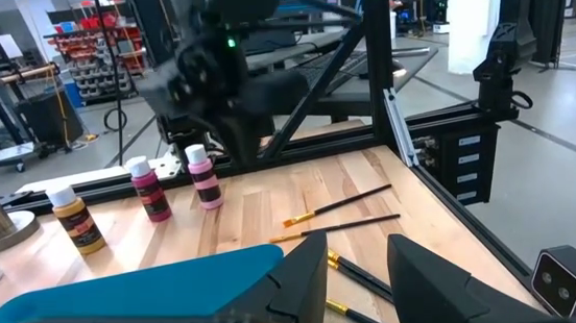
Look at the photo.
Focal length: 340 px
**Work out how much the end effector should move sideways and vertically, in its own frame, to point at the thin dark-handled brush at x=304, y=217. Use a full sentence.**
In gripper coordinates, pointing the fingers straight at the thin dark-handled brush at x=304, y=217 calls for a shift of 43 mm left and 146 mm down.

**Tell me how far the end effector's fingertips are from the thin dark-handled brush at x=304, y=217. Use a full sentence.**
The gap from the gripper tips to the thin dark-handled brush at x=304, y=217 is around 368 mm.

